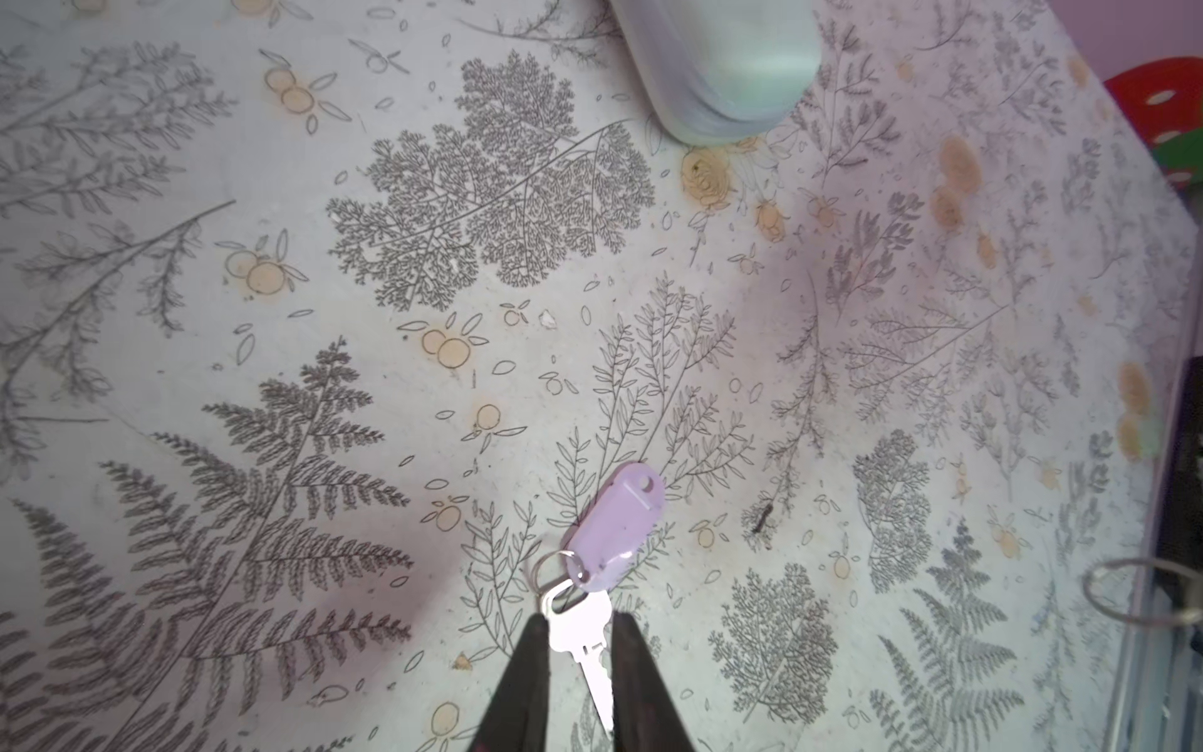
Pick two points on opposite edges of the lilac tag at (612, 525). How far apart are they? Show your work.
True span ≈ 2.3 cm
Opposite edges: (589, 511), (642, 544)
Apparent span = sqrt((642 - 589)^2 + (544 - 511)^2) = 62 px
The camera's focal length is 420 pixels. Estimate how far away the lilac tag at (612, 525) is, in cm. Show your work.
Depth = focal length * true span / apparent span = 420 * 2.3 / 62 = 15.6 cm
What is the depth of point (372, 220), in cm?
14.6
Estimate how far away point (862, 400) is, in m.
0.210
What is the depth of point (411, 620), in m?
0.131
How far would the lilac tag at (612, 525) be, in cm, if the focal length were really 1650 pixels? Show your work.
Depth = focal length * true span / apparent span = 1650 * 2.3 / 62 = 61.2 cm
